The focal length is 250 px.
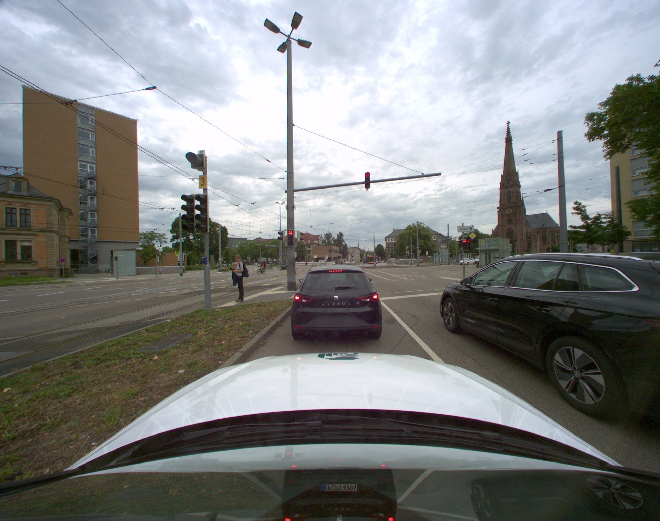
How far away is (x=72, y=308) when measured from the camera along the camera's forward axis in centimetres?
971

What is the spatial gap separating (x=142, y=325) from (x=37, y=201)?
4418cm

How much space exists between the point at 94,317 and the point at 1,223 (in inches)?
1629

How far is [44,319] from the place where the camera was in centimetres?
771

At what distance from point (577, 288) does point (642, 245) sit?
47809 mm

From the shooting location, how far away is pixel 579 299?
2.58 metres

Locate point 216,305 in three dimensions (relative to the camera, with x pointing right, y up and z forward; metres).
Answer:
(-4.33, -1.68, 9.06)

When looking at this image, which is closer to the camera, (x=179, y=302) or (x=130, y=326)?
(x=130, y=326)

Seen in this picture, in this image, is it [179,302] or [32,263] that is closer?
[179,302]

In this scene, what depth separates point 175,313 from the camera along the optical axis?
317 inches

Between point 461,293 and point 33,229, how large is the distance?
5052 centimetres

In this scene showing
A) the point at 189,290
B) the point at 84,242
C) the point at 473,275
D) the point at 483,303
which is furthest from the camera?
the point at 84,242

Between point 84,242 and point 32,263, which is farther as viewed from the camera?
point 84,242

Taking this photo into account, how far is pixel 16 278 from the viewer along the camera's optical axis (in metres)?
31.4

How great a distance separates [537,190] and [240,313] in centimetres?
2181

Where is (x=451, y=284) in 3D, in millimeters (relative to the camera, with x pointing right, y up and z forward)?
(2499, -537, 5300)

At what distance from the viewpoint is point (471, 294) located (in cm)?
454

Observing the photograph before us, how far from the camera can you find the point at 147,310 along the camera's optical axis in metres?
8.72

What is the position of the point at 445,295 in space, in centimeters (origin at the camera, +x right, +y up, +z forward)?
(252, -83, 562)

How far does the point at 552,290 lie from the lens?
2.94m

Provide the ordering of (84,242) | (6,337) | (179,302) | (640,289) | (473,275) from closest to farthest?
1. (640,289)
2. (473,275)
3. (6,337)
4. (179,302)
5. (84,242)

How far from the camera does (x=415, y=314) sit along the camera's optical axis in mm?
7015

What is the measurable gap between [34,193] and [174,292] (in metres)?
37.5
